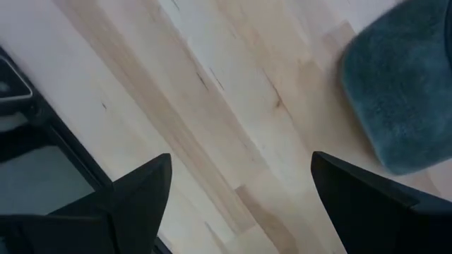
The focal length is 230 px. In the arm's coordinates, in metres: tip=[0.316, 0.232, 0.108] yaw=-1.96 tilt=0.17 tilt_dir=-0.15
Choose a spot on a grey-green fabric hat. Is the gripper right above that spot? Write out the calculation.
Grey-green fabric hat: at (397, 73)
Where the gripper would land: (241, 122)
Gap right in the picture ≈ 0.125 m
Gap up in the picture ≈ 0.046 m
Picture right, in the arm's axes = (cos(yaw), sin(yaw)) = (cos(-1.96), sin(-1.96)) = (-0.379, -0.925)
Picture up, in the arm's axes = (-sin(yaw), cos(yaw)) = (0.925, -0.379)
Move = gap right × picture right + gap up × picture up = 0.125 × (-0.379, -0.925) + 0.046 × (0.925, -0.379) = (-0.005, -0.133) m
Goal = tip + move = (0.316, 0.232) + (-0.005, -0.133) = (0.311, 0.099) m
Length of the move = √((-0.005)² + (-0.133)²) = 0.133 m
Lined up (within 0.02 m)? 0.133 ≥ 0.02, so no
